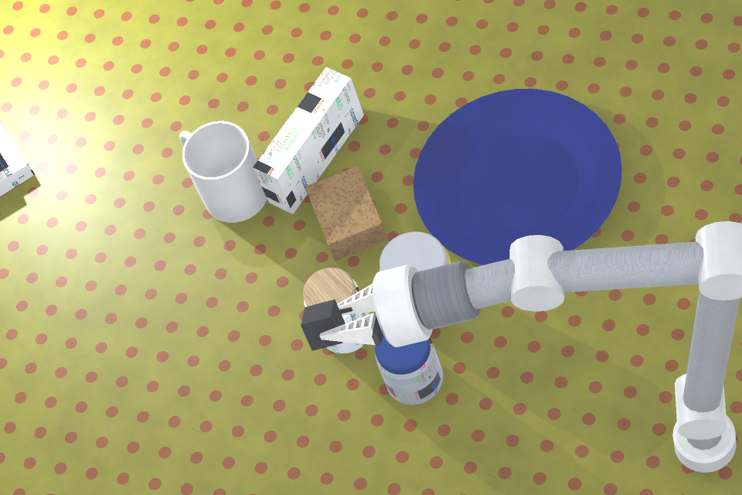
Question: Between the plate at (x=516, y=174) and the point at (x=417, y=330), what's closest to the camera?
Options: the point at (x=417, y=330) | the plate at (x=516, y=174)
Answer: the point at (x=417, y=330)

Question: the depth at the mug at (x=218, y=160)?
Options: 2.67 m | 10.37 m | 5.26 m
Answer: 2.67 m

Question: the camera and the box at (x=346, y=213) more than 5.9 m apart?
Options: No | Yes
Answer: No

